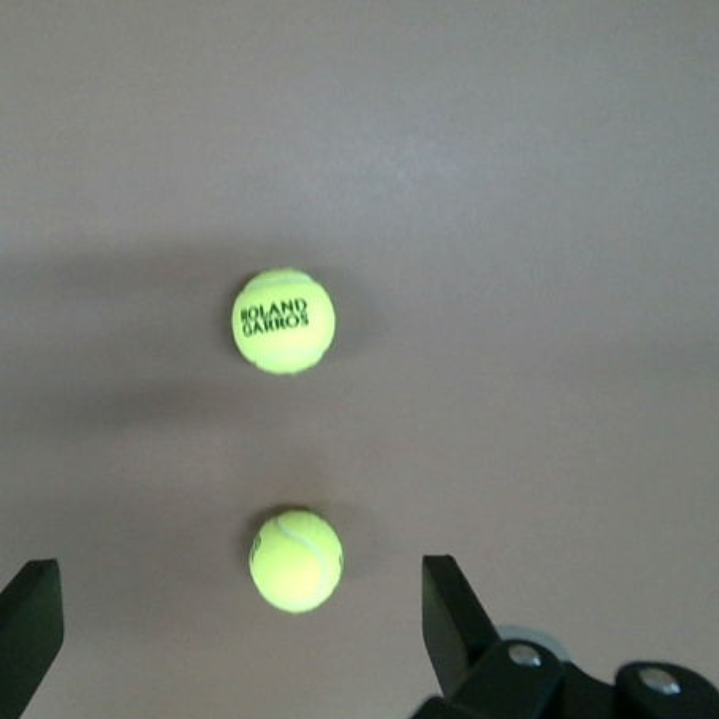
Prompt: Camera-to-tennis ball near 298,548 range?
Response: That's 42.2 centimeters.

Prompt: Camera view: the tennis ball near 298,548 left or right of the gripper?
Response: My answer: right.

